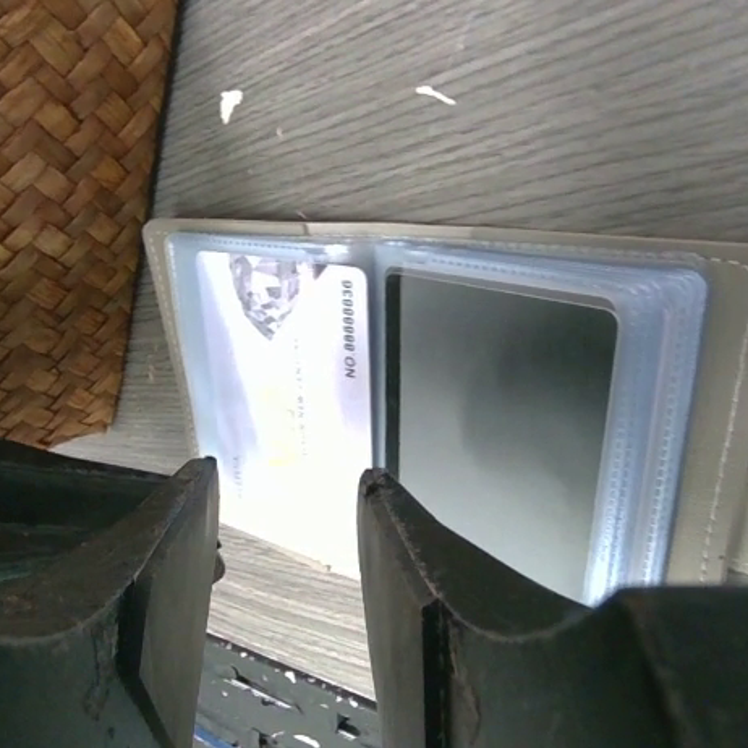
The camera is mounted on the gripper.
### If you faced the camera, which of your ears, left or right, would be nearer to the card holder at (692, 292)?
left

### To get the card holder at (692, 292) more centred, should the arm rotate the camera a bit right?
yes

